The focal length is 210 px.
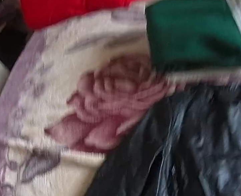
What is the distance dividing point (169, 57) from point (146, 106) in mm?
160

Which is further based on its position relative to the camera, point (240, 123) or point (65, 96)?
point (65, 96)

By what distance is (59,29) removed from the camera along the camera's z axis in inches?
40.82

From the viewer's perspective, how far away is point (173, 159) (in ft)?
1.616

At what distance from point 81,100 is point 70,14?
655 mm

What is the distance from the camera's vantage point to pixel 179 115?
554mm

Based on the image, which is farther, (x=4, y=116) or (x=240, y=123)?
(x=4, y=116)

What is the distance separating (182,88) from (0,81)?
1.500 meters

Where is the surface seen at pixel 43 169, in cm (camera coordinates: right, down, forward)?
(-24.5, 21.5, 58.0)

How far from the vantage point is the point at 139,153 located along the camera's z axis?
0.499 meters

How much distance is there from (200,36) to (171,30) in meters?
0.086

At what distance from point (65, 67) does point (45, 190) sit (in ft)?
1.602

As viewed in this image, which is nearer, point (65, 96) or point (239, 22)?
point (239, 22)

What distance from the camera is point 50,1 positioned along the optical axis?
3.705 feet

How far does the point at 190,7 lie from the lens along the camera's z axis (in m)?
0.566

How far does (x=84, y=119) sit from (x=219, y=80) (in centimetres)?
44.0

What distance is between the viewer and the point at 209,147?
0.487 m

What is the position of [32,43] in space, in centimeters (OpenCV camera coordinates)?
(-48.9, -32.8, 105.9)

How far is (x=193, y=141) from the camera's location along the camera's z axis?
508 millimetres

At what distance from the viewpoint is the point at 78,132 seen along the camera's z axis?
62.0 cm

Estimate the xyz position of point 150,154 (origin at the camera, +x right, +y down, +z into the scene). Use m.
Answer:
(0.074, 0.138, 0.487)
